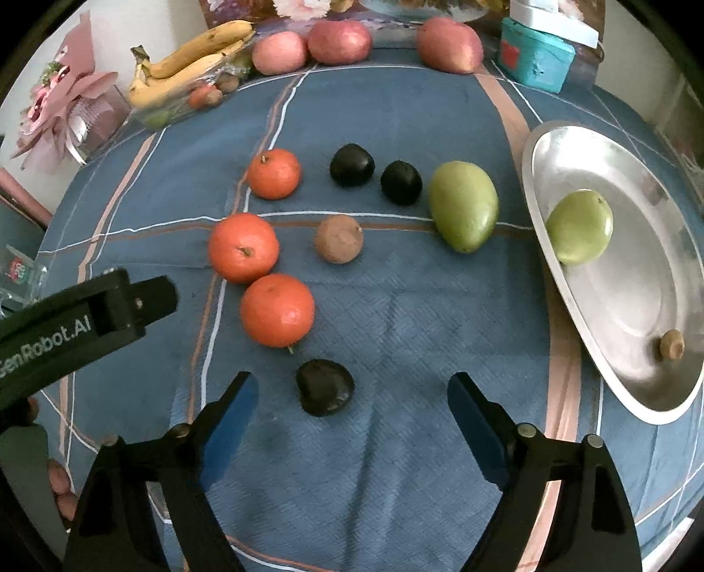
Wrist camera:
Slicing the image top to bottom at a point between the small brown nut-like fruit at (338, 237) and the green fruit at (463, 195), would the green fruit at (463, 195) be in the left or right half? right
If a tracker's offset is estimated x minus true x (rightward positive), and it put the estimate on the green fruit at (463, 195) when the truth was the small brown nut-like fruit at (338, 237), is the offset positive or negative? positive
